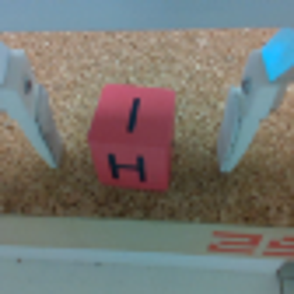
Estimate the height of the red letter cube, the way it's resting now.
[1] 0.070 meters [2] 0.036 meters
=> 2
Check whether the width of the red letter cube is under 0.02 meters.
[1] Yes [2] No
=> 2
